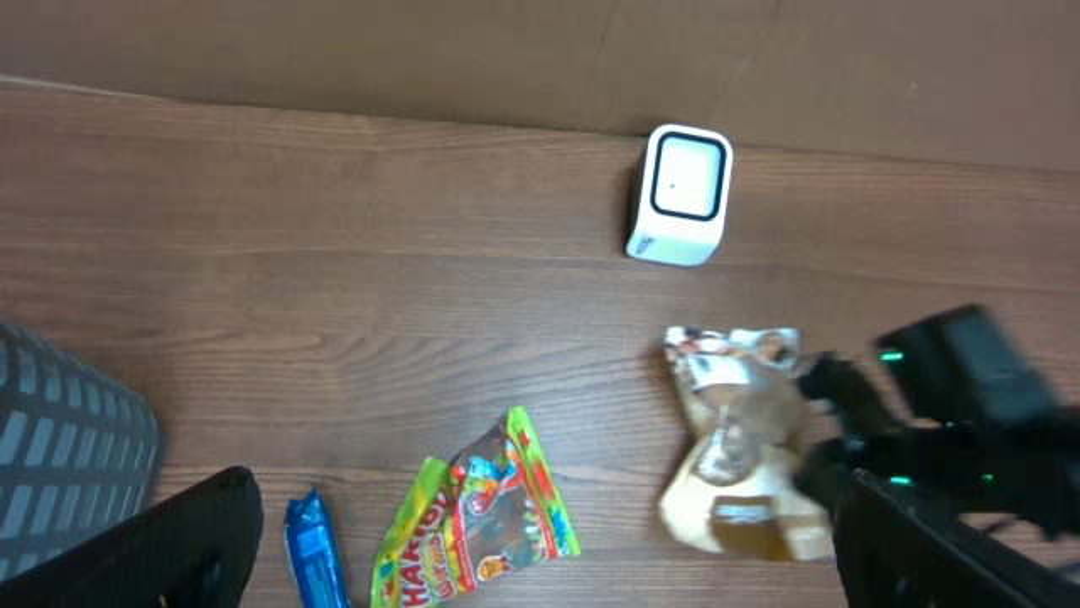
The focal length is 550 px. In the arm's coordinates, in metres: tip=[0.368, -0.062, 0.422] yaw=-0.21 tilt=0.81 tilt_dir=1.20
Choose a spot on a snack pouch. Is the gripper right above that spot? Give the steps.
Snack pouch: pixel (481, 522)
Going straight down, the gripper lands at: (463, 500)
Gap right in the image ≈ 0.016 m
Gap up in the image ≈ -0.017 m
Image right, in the arm's axes = (cos(yaw), sin(yaw)) = (cos(-0.21), sin(-0.21)) = (0.978, -0.208)
Image up, in the arm's axes = (-sin(yaw), cos(yaw)) = (0.208, 0.978)
Move = gap right × image right + gap up × image up = 0.016 × (0.978, -0.208) + (-0.017) × (0.208, 0.978) = (0.012, -0.020) m
Target = tip + move = (0.368, -0.062) + (0.012, -0.020) = (0.380, -0.082) m
Distance to move = √(0.012² + (-0.020)²) = 0.023 m
Lined up (within 0.02 m)? 0.023 ≥ 0.02, so no
